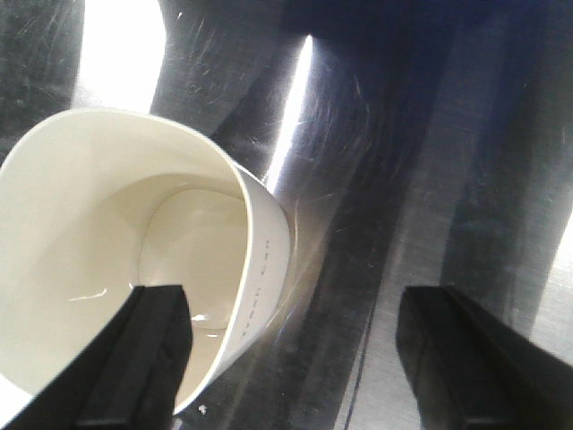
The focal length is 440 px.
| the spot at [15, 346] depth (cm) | 21.0 |
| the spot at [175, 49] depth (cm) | 31.1 |
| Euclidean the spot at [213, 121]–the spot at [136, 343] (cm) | 22.5 |
